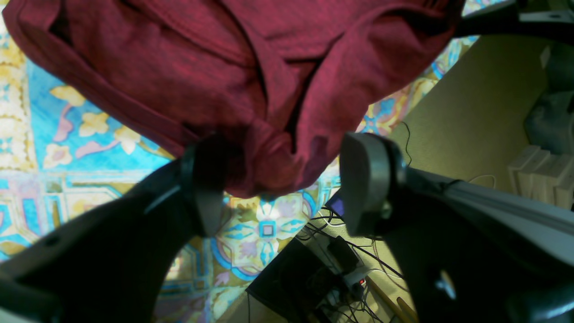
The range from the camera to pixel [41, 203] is 0.132 m.
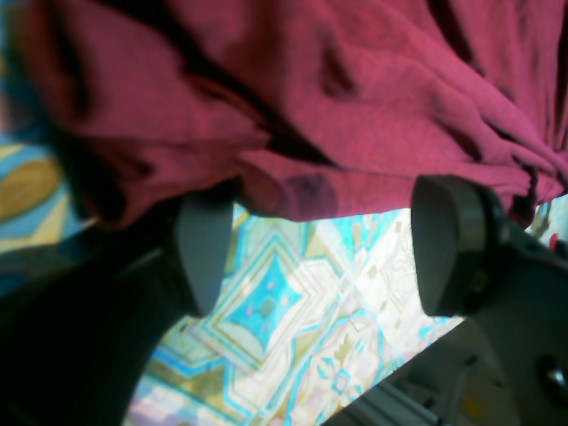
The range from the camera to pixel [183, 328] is 0.118 m.
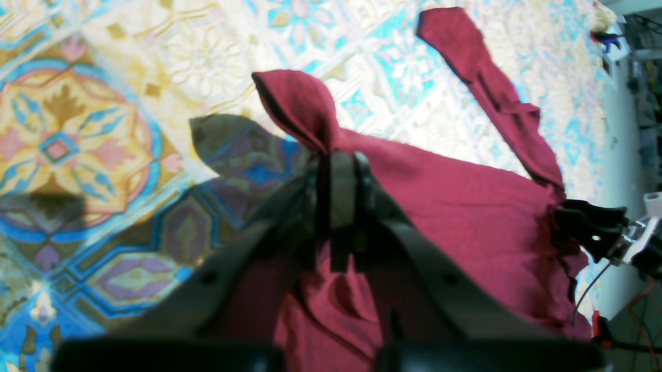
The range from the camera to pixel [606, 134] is 0.697 m.
